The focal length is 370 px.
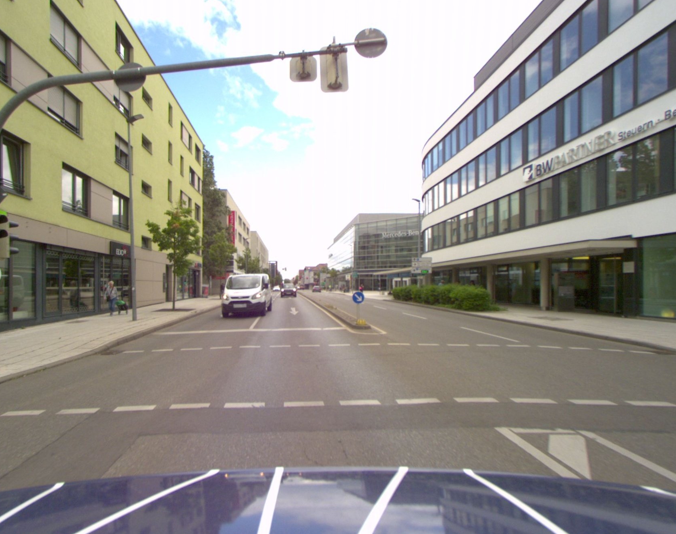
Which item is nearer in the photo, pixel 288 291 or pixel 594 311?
pixel 594 311

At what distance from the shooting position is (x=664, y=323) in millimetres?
15172

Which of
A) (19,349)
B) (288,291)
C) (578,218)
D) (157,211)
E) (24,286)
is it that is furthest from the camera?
(288,291)

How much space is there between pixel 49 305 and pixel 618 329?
20198mm

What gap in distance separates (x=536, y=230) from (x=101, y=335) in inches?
860

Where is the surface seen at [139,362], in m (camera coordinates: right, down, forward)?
(-4.40, 2.09, 7.34)

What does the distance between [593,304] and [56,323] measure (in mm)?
25970

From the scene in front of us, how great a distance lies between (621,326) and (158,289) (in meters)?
23.2

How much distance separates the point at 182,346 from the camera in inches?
360

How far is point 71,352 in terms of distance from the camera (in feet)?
26.1

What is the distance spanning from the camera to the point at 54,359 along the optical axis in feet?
24.1

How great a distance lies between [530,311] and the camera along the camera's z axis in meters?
21.0

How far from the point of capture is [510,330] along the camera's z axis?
13536mm

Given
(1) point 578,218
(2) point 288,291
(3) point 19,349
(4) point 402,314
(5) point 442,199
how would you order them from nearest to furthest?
(3) point 19,349, (4) point 402,314, (1) point 578,218, (5) point 442,199, (2) point 288,291

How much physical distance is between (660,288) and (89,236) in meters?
49.5

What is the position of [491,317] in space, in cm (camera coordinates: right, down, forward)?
(655, 230, 1757)

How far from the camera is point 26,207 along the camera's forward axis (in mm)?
10857

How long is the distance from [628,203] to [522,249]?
21.8 ft

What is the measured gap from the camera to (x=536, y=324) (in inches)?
598

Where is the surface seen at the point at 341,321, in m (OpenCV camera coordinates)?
(-0.06, 2.11, 14.13)

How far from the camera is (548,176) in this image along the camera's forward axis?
21350 mm

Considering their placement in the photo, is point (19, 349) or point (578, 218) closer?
point (19, 349)
